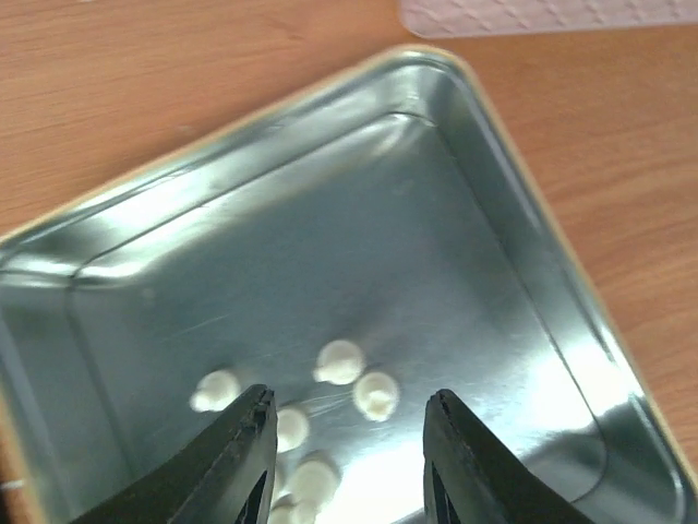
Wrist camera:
The left-right offset of the metal tin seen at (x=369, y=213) with respect to the end effector is 0.6 cm to the right.
Measured along the approach axis, the fingertips are short of the metal tin by 10.6 cm.
